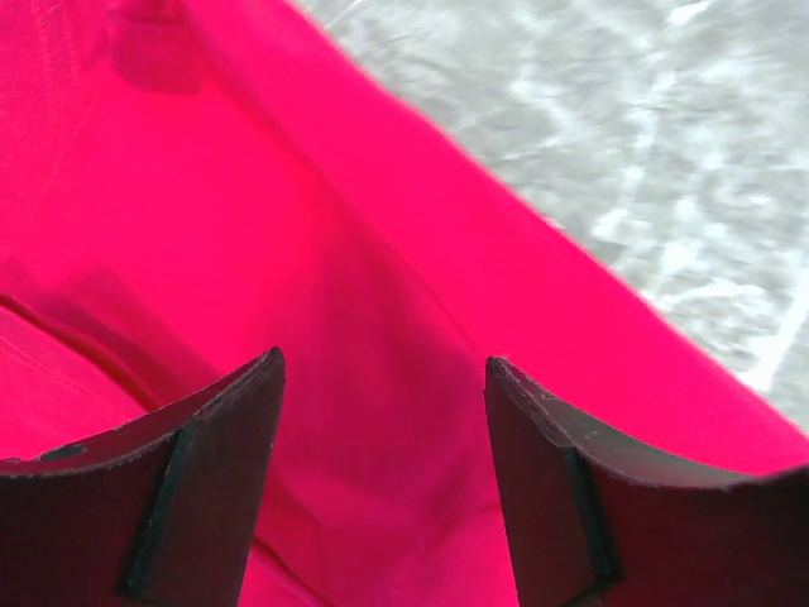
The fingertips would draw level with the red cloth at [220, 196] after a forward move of 2.6in.
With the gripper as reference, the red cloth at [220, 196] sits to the left.
